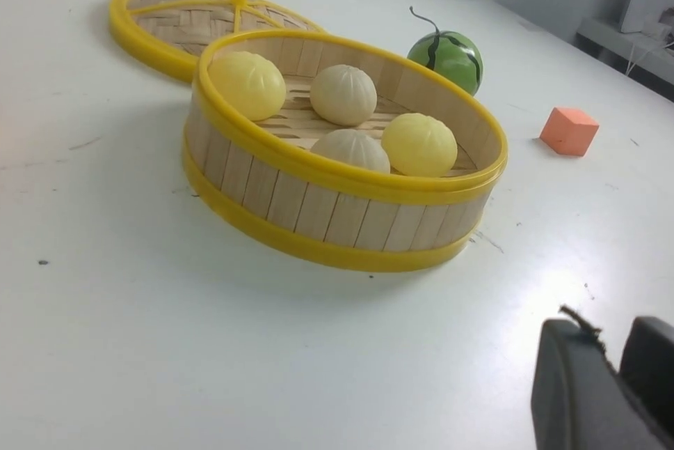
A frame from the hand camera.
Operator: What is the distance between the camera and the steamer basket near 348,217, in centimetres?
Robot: 36.2 centimetres.
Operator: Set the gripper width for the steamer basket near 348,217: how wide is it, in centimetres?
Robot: 19.6 centimetres.
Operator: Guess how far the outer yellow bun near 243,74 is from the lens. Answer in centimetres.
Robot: 42.2 centimetres.
